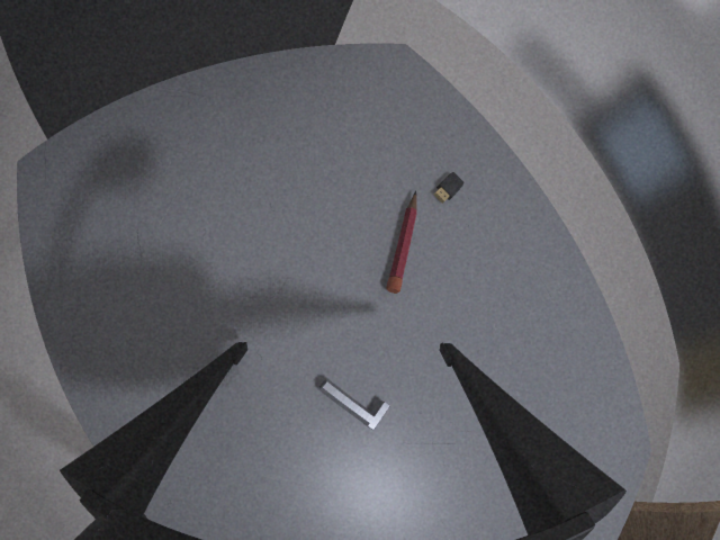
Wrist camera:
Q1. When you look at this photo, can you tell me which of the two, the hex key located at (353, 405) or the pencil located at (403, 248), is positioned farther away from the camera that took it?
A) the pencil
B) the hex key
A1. A

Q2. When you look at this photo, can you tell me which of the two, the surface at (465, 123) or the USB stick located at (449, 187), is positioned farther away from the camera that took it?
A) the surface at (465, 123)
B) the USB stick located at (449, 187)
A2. A

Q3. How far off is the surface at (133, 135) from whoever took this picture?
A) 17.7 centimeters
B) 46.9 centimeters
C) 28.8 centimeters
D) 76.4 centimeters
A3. A

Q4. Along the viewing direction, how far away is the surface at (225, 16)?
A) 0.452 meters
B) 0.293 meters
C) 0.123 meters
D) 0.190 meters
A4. B

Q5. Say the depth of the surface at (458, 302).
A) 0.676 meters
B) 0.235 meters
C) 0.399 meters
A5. B

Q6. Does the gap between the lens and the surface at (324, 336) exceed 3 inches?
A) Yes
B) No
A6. A

